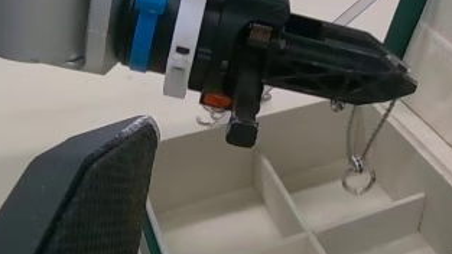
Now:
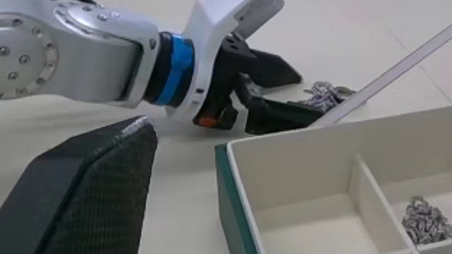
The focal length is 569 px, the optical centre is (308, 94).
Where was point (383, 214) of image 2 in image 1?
[283, 203]
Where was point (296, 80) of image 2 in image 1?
hidden
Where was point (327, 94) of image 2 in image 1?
hidden
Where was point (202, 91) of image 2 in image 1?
moved
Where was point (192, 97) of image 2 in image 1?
moved
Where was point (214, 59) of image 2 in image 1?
moved
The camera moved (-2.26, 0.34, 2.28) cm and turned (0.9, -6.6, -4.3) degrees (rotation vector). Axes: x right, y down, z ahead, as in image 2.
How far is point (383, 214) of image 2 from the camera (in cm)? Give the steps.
Match in image 1: (283, 203)
Lens distortion: small
Corrected for the turn = (283, 203) rotated by (-0.9, 6.6, 4.3) degrees = (340, 213)
Disparity in x = 340 - 383 = -43 px
Pixels from centre = 340 - 308 = 32 px
Depth = (focal length × move right - pixels from centre × move ahead) / disparity = (569 × (-2.26) - 32 × 2.28) / (-43) = (-1285.94 - 72.96) / (-43) = -1358.9 / (-43) = 31.6 cm
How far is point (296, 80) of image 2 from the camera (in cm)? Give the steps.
Match in image 1: hidden, so can't triangulate
Depth by eye ≈ 44.9 cm
